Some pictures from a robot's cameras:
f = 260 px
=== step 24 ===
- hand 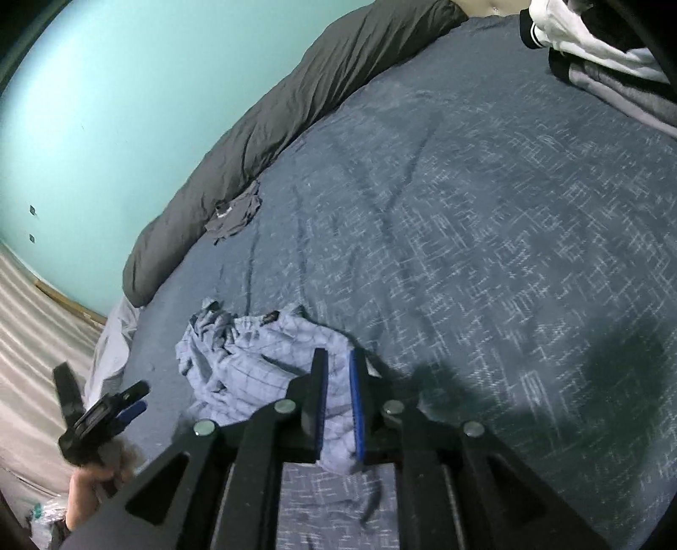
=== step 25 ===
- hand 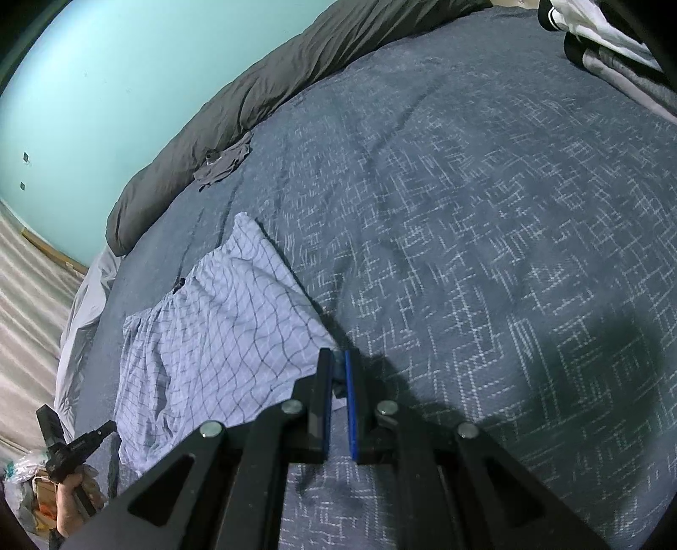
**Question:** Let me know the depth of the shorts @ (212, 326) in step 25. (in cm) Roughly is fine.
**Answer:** About 21cm

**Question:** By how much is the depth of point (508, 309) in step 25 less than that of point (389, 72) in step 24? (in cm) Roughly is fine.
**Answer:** 41cm

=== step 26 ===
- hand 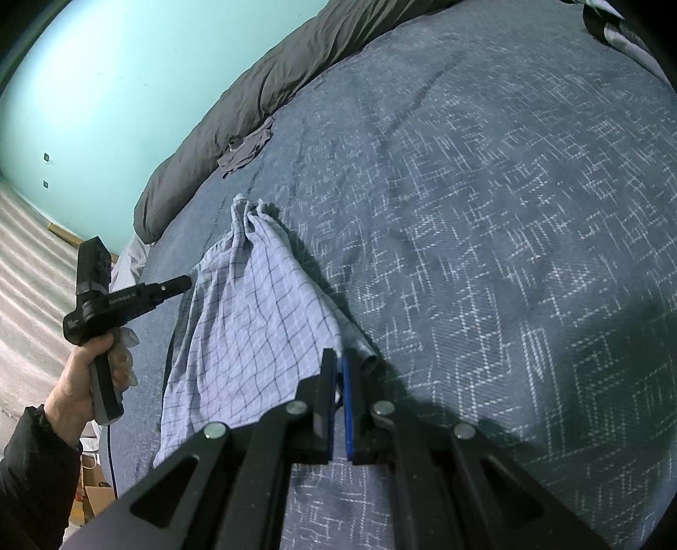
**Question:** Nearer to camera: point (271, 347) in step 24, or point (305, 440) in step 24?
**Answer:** Point (305, 440) in step 24

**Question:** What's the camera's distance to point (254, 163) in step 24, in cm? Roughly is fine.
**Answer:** About 70cm

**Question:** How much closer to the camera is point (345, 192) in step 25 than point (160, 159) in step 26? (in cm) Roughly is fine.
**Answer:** 78cm

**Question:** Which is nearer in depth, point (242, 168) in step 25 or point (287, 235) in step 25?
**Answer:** Point (287, 235) in step 25

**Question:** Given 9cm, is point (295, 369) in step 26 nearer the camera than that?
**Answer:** Nope

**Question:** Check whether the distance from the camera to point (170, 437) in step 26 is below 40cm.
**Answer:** Yep

